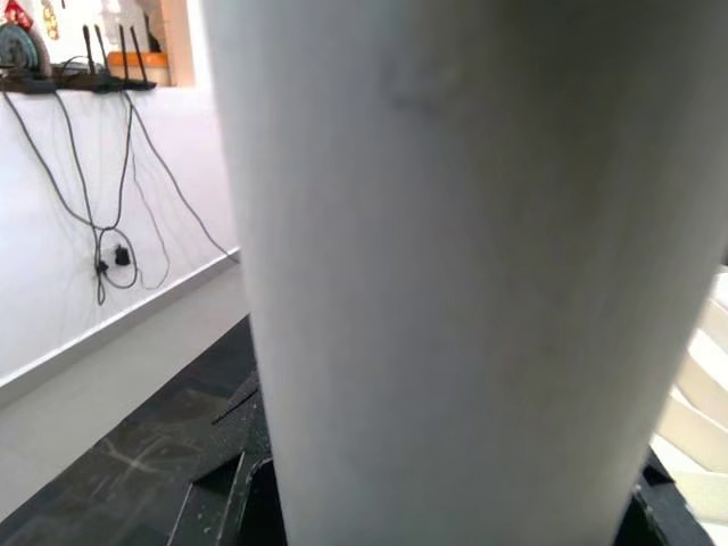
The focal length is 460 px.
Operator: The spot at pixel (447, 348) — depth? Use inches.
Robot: The depth is 2 inches.
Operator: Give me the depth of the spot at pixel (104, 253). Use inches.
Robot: Estimated at 51 inches.
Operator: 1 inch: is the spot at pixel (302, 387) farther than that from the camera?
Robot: Yep.
